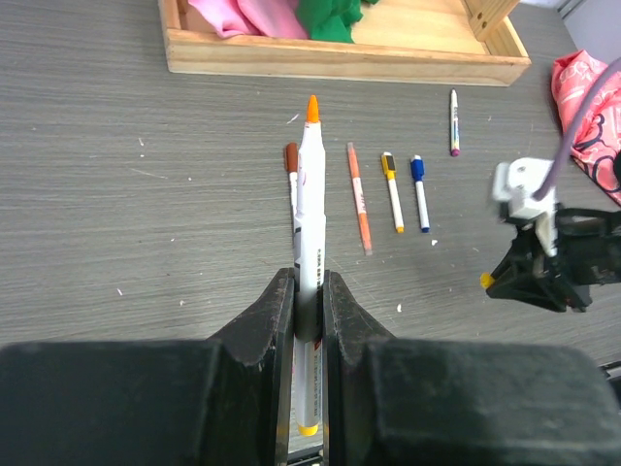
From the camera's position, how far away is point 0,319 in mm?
315

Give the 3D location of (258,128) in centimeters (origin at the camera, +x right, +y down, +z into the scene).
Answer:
(-6.4, -13.0, 46.8)

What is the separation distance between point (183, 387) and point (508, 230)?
58.4cm

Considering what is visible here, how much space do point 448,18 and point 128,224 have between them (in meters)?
0.643

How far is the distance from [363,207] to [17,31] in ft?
1.424

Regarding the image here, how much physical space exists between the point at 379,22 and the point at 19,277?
59.5 cm

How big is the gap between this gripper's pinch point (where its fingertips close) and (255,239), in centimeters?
27.1

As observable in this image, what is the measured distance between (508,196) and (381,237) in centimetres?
18.5

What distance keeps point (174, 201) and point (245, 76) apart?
201 mm

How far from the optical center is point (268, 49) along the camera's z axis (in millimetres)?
459

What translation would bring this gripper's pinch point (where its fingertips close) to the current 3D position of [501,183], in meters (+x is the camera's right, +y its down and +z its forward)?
(0.155, -0.058, 0.154)

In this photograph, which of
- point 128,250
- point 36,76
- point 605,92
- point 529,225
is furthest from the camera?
point 605,92

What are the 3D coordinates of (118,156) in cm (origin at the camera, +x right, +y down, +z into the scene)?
(-20.3, -8.2, 39.9)

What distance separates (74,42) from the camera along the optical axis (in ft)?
1.416

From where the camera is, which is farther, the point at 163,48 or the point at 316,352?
the point at 163,48

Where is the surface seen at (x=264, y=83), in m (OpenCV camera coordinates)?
(-0.061, -0.197, 0.496)

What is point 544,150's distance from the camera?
2.079ft

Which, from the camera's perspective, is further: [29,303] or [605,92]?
[605,92]

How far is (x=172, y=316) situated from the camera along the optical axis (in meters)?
0.359

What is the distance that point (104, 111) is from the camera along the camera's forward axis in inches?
16.24

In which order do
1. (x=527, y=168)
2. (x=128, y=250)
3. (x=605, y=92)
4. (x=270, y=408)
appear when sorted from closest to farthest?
1. (x=270, y=408)
2. (x=527, y=168)
3. (x=128, y=250)
4. (x=605, y=92)

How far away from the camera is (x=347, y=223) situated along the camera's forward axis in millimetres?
457

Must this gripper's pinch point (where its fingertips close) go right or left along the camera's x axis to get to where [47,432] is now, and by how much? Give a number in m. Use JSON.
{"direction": "left", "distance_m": 0.019}

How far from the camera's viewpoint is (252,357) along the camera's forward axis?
0.068 meters

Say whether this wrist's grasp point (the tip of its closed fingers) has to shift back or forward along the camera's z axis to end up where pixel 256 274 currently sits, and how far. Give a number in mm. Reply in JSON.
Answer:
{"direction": "forward", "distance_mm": 250}

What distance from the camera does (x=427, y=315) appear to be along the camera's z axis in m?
0.447
